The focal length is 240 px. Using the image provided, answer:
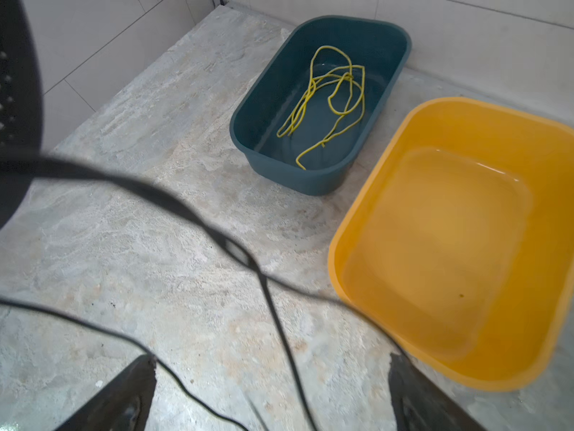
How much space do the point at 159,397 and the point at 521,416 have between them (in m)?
0.34

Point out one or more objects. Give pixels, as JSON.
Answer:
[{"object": "yellow-green cord", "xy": [310, 90]}]

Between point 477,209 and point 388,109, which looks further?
point 388,109

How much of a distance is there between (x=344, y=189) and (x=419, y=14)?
0.866 ft

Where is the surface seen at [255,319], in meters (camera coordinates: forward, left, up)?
(0.267, 0.036, -0.111)

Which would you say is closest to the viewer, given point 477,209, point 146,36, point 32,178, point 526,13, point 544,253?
point 32,178

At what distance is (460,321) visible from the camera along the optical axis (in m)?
0.24

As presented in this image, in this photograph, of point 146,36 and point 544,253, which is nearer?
point 544,253

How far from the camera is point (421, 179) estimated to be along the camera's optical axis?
309 millimetres

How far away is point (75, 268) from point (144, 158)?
0.19 metres

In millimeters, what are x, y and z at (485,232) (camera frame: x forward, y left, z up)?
(274, -210, -18)

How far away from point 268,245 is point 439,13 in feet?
1.22

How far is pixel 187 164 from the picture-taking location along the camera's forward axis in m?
0.38

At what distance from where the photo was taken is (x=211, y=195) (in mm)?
348

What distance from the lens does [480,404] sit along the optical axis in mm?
216

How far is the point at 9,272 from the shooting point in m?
0.34

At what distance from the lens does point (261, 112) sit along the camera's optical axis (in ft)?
1.17

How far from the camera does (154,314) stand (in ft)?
0.93
